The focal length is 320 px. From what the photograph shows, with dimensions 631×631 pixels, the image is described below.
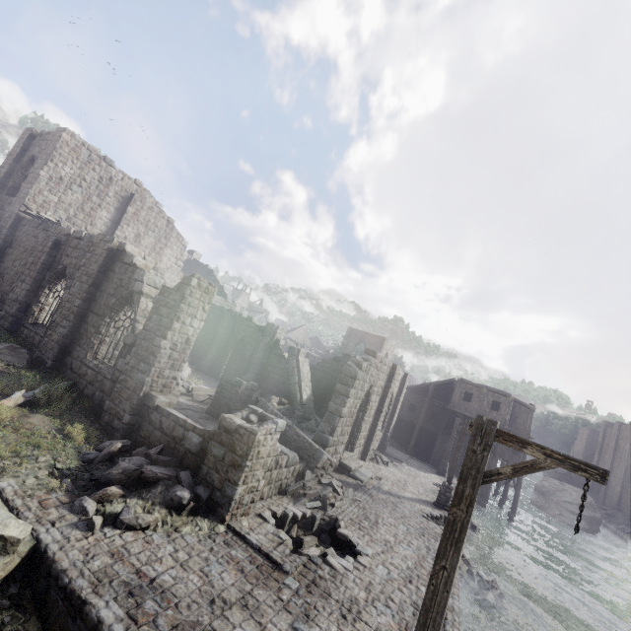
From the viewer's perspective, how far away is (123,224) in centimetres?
2305

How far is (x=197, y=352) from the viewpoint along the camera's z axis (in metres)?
29.0

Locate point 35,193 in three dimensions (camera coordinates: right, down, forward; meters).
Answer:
(-16.43, -7.16, 18.55)

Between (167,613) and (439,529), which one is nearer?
(167,613)

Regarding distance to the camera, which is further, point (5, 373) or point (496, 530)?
point (496, 530)

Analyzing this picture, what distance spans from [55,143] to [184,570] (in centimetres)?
2371

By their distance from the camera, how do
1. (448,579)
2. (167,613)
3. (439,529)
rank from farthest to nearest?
(439,529) > (167,613) > (448,579)

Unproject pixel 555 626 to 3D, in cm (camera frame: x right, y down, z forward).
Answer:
(1001, 1296, 1315)

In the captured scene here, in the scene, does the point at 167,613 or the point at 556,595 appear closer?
the point at 167,613

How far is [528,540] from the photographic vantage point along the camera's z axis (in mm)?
24234

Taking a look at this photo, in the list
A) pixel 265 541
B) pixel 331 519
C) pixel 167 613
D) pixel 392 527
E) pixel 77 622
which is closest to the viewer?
pixel 77 622

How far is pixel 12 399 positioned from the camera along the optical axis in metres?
8.88

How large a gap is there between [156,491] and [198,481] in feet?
3.87

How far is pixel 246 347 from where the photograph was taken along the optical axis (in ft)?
88.4

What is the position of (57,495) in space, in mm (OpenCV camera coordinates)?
(-5656, 3948, 6922)

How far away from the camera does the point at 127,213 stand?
75.8ft

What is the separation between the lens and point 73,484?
294 inches

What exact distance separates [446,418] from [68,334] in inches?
1198

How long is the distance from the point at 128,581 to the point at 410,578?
7.47m

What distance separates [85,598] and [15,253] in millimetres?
19689

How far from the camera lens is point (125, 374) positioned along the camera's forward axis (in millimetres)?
10922

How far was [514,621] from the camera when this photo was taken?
12289 millimetres

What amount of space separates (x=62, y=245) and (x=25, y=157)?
35.6ft
